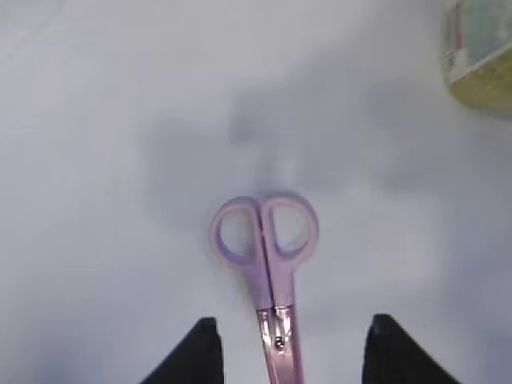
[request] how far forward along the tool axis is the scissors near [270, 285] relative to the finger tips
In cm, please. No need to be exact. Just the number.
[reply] 12
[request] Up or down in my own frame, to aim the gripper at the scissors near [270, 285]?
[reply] down
